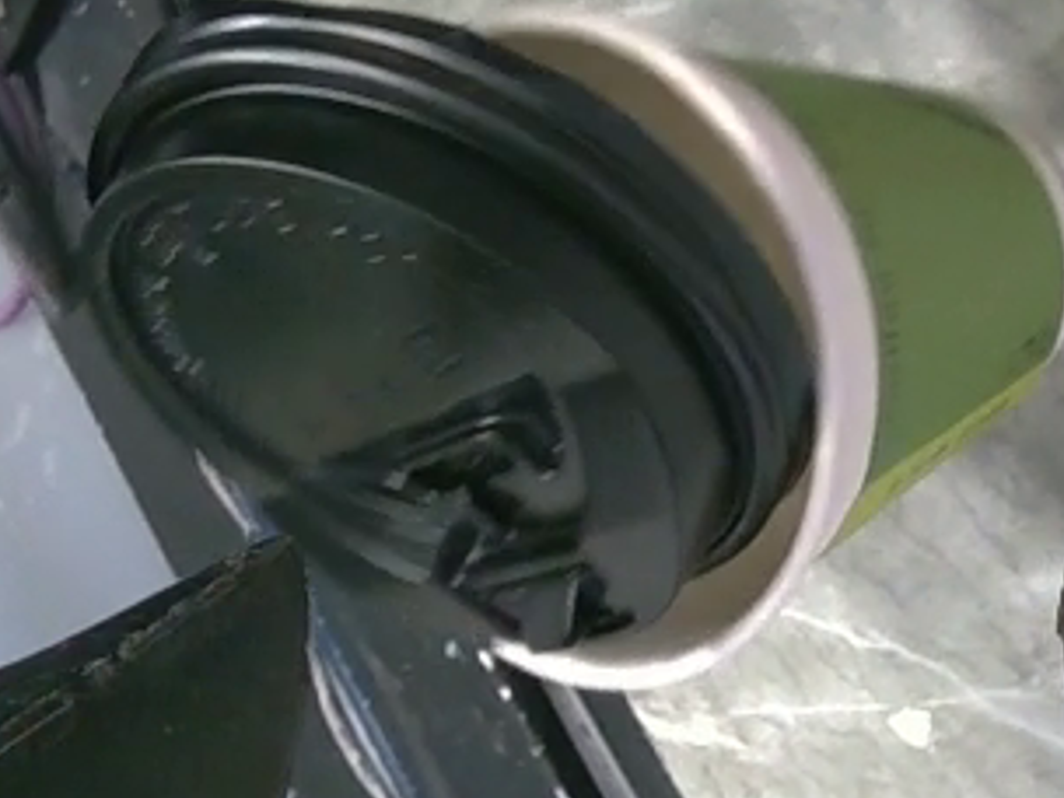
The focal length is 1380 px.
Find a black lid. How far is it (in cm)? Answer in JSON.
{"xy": [404, 271], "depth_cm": 13.6}
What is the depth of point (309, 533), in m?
0.16
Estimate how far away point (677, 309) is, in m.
0.14
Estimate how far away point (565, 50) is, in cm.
15.5
